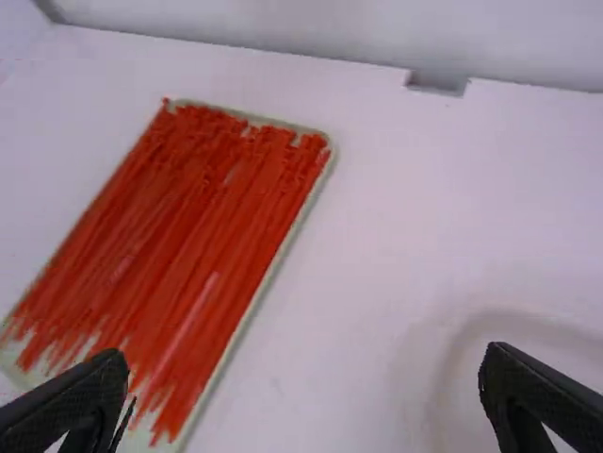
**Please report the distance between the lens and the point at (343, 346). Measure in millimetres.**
approx. 315 mm

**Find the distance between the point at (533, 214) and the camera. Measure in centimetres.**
approx. 32.6 cm

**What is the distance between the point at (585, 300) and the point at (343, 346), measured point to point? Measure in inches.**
approx. 7.6 in

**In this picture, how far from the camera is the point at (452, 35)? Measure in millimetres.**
approx. 403 mm

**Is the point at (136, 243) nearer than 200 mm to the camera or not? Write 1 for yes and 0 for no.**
0

